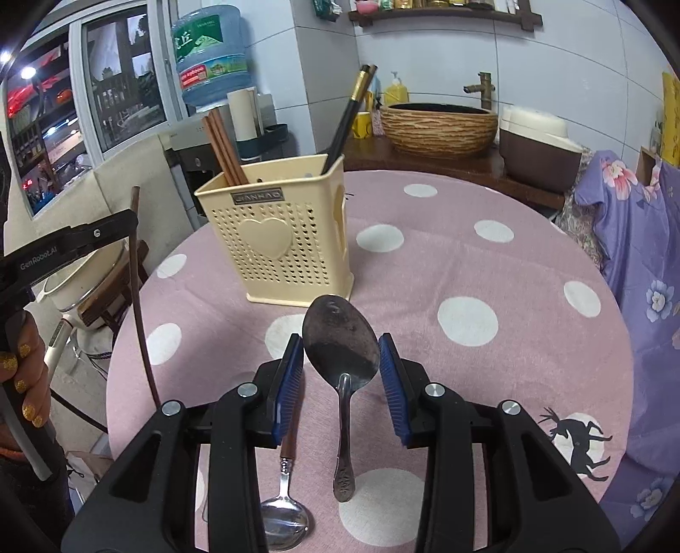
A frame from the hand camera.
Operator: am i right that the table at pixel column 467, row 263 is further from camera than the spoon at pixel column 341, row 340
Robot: Yes.
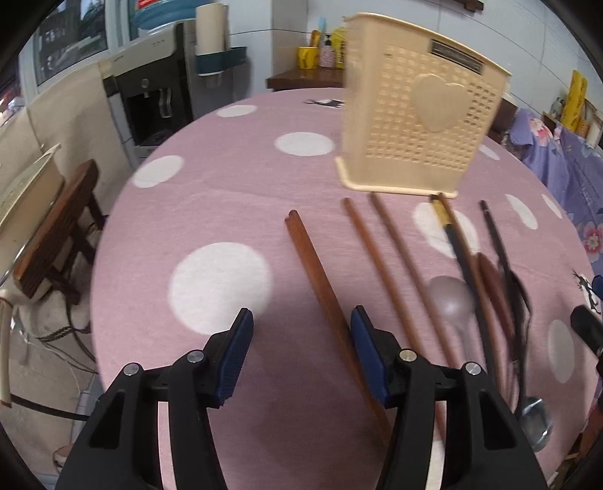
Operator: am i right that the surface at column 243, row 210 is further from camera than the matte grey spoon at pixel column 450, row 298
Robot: Yes.
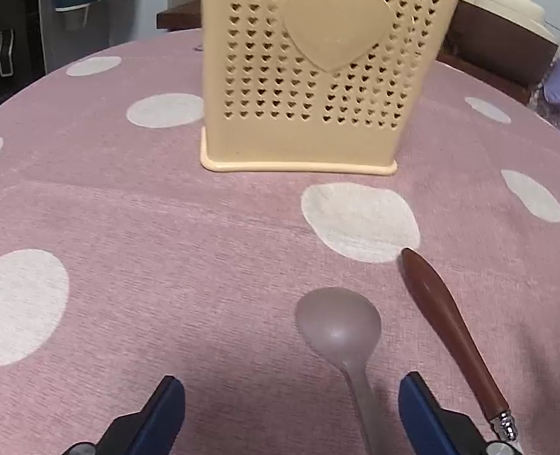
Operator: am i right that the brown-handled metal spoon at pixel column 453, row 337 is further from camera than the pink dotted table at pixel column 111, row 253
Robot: No.
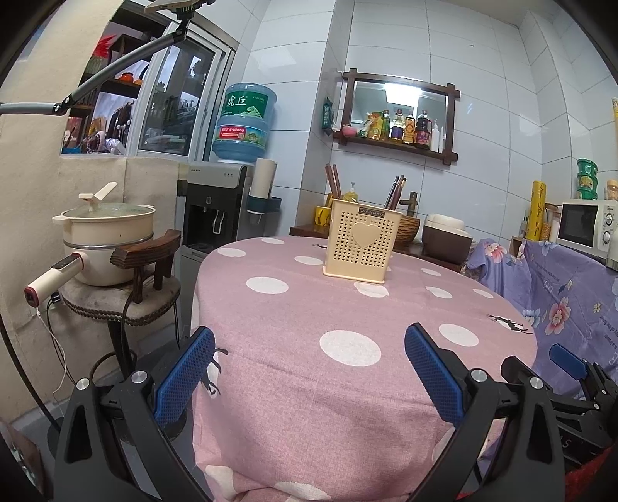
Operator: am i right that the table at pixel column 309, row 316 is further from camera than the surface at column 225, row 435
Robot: Yes.
